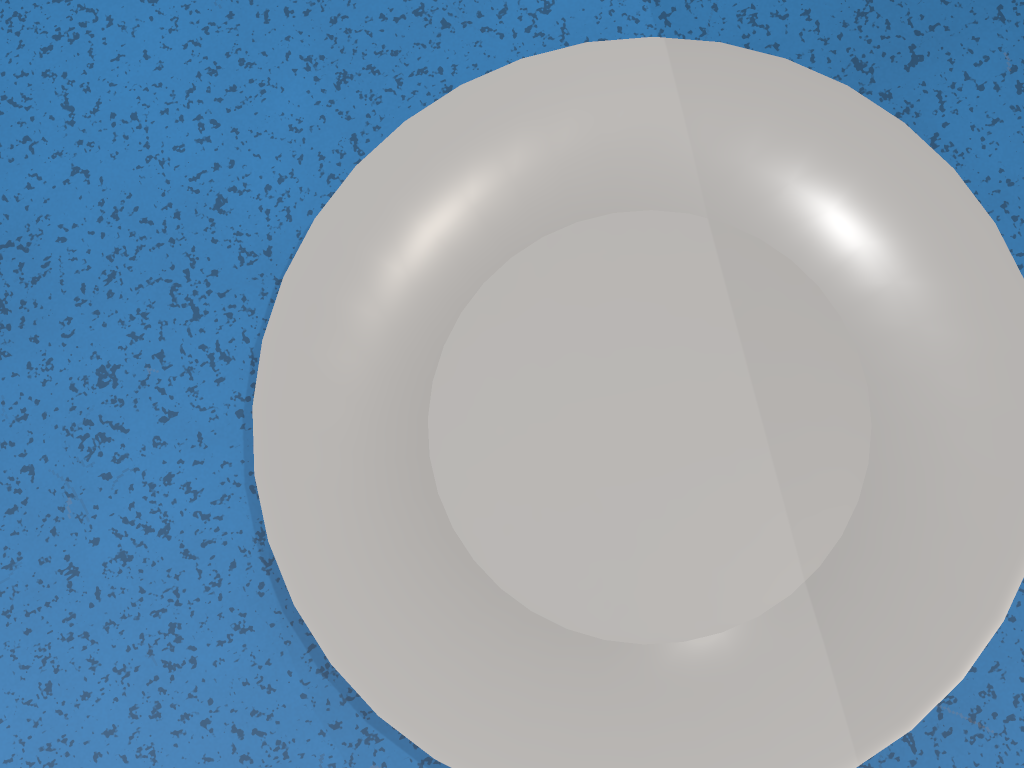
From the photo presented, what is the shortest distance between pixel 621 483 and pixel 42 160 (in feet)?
0.522

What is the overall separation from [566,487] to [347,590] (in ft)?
0.177

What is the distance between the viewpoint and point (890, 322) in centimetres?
45.1

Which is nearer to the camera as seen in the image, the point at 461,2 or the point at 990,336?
the point at 990,336

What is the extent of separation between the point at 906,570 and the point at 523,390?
0.094 m

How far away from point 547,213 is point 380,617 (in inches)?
3.94

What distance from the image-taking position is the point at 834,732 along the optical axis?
16.84 inches

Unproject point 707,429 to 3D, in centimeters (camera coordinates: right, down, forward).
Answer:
(4.4, 1.0, 45.3)

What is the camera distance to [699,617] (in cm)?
44.5

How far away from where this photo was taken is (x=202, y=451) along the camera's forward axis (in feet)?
1.527

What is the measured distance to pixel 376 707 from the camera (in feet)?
1.428

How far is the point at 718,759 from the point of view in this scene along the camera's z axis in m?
0.429

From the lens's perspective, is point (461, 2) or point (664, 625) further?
point (461, 2)

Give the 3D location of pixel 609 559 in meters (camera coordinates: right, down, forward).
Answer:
(0.022, 0.039, 0.449)

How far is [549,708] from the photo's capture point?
436 millimetres

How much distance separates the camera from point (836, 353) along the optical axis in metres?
0.455

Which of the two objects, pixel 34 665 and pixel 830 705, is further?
pixel 34 665

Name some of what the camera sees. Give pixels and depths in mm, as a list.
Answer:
- plate (648, 418): 455 mm
